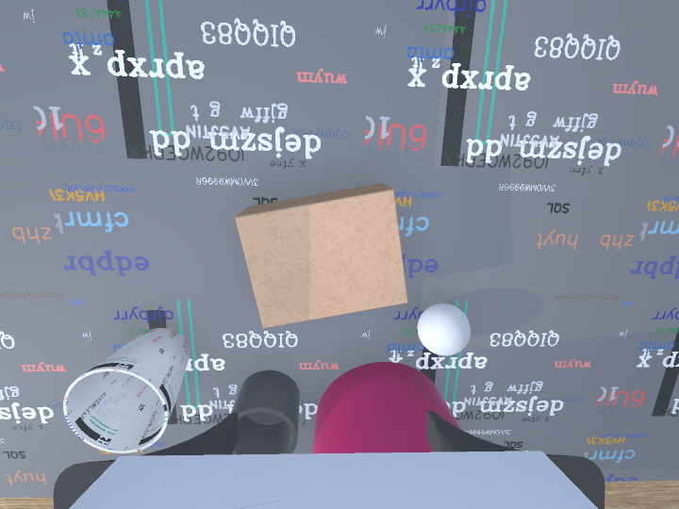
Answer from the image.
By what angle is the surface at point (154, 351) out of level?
82°
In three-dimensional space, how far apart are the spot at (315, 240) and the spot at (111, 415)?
8 inches
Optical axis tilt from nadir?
16°
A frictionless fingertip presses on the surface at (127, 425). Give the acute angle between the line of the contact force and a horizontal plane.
7°
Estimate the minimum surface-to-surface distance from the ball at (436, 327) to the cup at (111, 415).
8 inches
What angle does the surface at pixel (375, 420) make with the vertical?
2°
